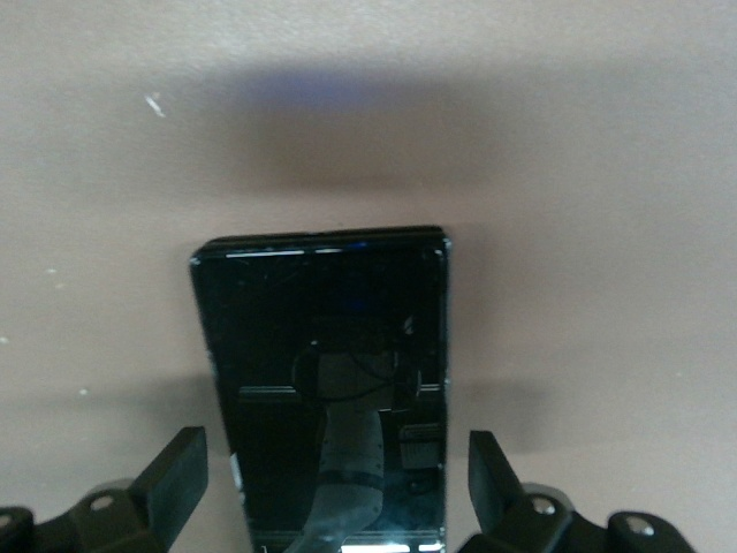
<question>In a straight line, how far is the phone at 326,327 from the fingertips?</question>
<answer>5.8 cm</answer>
